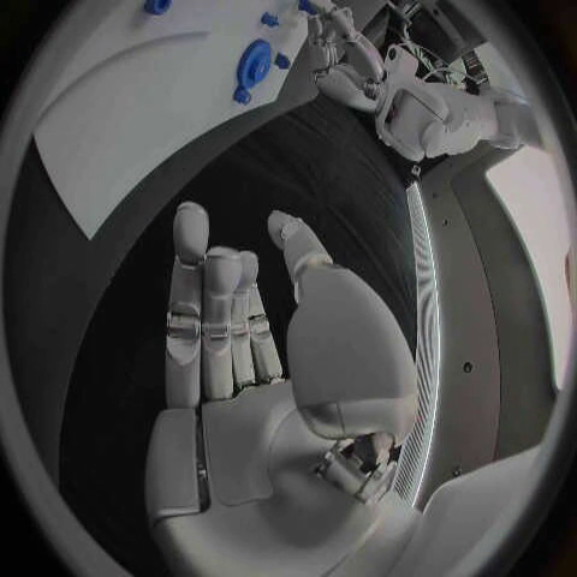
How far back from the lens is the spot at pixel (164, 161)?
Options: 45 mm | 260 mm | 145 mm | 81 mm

145 mm

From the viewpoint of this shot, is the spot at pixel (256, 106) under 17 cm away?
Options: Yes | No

No

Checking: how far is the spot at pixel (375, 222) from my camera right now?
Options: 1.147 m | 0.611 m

1.147 m

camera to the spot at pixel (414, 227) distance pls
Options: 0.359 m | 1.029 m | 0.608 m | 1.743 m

1.743 m

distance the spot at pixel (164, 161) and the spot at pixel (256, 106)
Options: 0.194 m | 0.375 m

0.194 m

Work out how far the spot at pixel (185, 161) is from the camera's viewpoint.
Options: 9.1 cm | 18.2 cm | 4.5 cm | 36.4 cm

18.2 cm

